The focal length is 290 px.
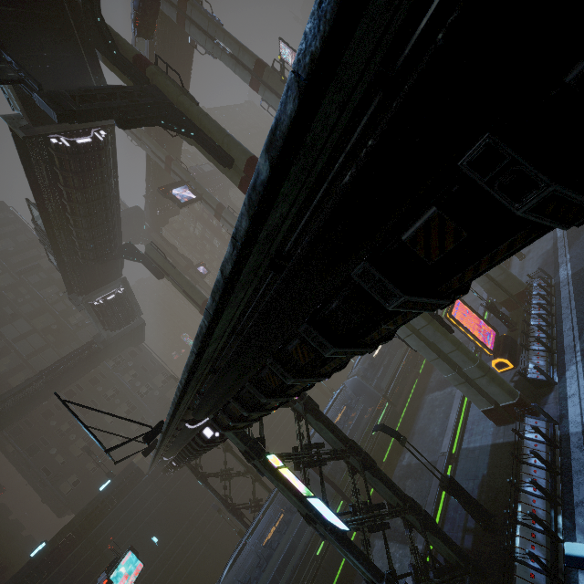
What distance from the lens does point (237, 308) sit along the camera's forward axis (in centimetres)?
472

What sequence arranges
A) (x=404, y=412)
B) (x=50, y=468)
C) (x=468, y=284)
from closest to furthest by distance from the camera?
1. (x=468, y=284)
2. (x=404, y=412)
3. (x=50, y=468)

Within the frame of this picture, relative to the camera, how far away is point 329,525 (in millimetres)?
9477

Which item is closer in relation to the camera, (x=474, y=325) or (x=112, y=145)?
(x=112, y=145)

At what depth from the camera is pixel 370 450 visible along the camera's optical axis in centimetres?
2138

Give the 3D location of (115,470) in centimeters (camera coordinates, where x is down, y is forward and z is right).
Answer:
(2278, 3728, -2254)

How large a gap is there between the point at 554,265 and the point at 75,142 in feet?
112

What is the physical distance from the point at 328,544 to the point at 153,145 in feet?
140

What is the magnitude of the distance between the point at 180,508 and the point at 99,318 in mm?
21528

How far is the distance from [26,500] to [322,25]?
316 feet

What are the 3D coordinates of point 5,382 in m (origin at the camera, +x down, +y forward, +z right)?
(11.66, 37.50, -36.86)

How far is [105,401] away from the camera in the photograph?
40.7 m

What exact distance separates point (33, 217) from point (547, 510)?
118ft

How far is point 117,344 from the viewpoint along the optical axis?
37094mm

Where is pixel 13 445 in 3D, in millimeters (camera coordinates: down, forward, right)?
(17755, 33719, -32191)

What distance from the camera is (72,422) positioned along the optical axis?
125 feet

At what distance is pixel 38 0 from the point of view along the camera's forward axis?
14977mm

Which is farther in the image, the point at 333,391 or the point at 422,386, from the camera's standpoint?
the point at 333,391

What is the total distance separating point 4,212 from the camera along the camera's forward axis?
163 ft

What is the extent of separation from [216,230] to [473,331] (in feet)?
191

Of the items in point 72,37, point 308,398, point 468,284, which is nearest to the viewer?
point 468,284

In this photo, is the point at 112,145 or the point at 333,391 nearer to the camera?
the point at 112,145

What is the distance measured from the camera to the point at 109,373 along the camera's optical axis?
4262 cm
